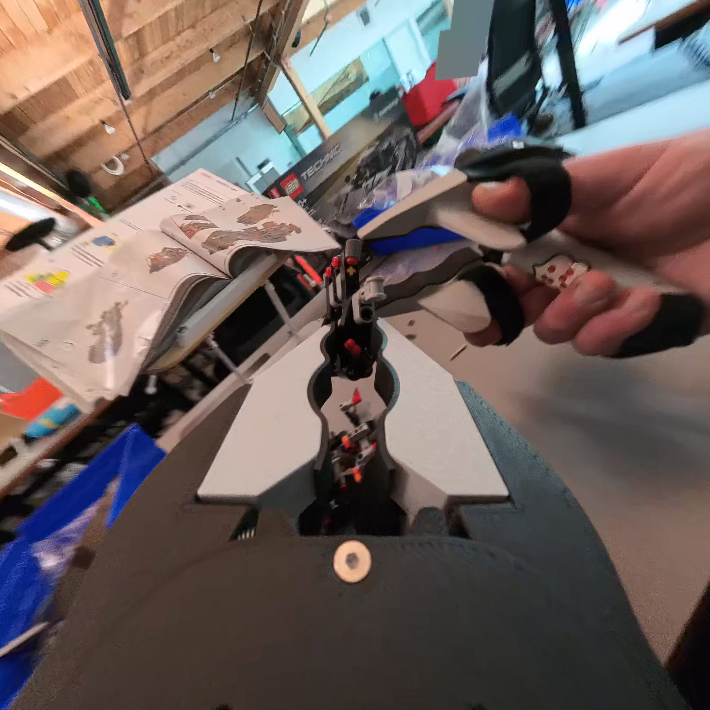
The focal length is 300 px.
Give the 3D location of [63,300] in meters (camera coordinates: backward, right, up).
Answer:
(-0.428, -0.418, 0.079)

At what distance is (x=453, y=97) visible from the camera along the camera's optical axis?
2.10 m

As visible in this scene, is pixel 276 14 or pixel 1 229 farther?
pixel 276 14

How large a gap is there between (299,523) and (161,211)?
1.982 ft

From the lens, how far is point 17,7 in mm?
2664

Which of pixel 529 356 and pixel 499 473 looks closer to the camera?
pixel 499 473

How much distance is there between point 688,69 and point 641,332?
3.52m

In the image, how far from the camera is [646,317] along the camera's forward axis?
13.5cm

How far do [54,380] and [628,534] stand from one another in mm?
578

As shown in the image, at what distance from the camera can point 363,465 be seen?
0.26m

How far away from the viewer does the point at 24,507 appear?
175.6cm

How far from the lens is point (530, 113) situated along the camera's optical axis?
6.708 ft

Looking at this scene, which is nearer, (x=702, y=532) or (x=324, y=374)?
(x=324, y=374)

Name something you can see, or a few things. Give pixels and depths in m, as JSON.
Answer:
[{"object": "lego box", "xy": [342, 161], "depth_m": 0.667}, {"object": "small black lego sub-assembly", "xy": [347, 307], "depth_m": 0.135}, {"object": "open instruction booklet", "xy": [173, 261], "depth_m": 0.425}]

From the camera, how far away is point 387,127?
0.70 meters

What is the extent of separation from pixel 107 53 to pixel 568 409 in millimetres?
5088

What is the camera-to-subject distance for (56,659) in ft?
0.14

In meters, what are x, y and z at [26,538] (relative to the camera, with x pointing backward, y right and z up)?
(-0.451, -0.497, -0.278)
